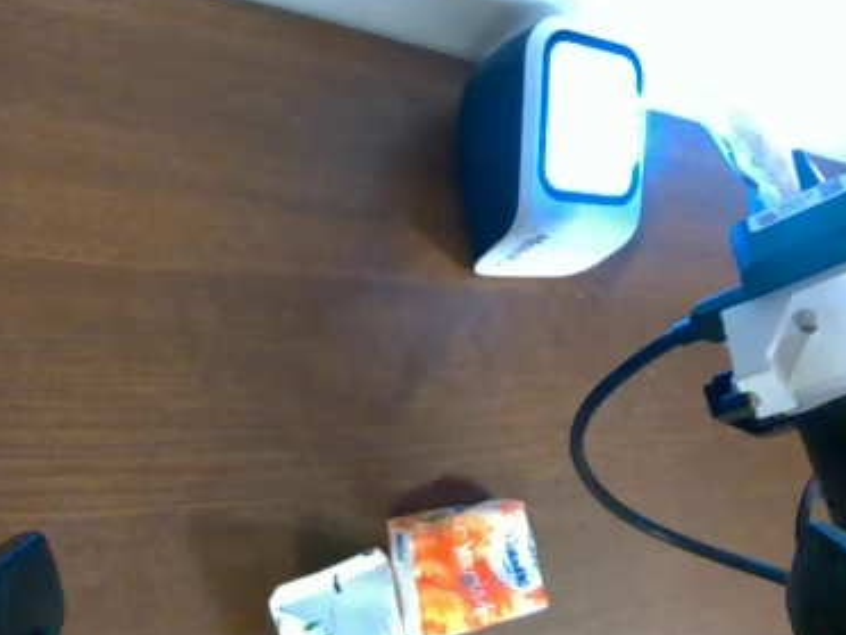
(1) Please provide the x, y, z coordinates, in centimeters, of the packet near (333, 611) in a frame centered at the closed fingertips of the gripper and aligned with the camera (x forward, y right, z down).
Solution: (20.2, -3.8, 8.8)
(2) How is the orange Kleenex pack positioned relative to the camera? Give its x, y, z in centimeters, where the axes are x forward, y right, z down.
Solution: (34.3, 1.6, 11.5)
